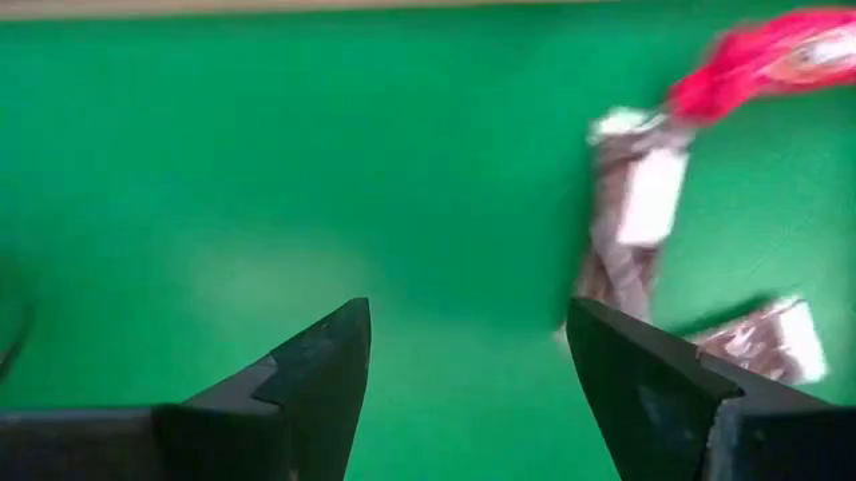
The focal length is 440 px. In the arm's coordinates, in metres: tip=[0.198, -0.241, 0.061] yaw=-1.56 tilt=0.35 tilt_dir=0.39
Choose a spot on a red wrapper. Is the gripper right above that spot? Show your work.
Red wrapper: at (763, 60)
Going straight down, the gripper lands at: (484, 280)
Error right in the image: about 0.094 m
Error up in the image: about 0.078 m
Image right, in the arm's axes = (cos(yaw), sin(yaw)) = (cos(-1.56), sin(-1.56)) = (0.011, -1.000)
Image up, in the arm's axes = (-sin(yaw), cos(yaw)) = (1.000, 0.011)
Move = error right * image right + error up * image up = 0.094 * (0.011, -1.000) + 0.078 * (1.000, 0.011) = (0.079, -0.093) m
Goal = tip + move = (0.198, -0.241) + (0.079, -0.093) = (0.277, -0.334) m
Distance to move = sqrt(0.079^2 + (-0.093)^2) = 0.122 m
Lined up (within 0.02 m)? 0.122 >= 0.02, so no
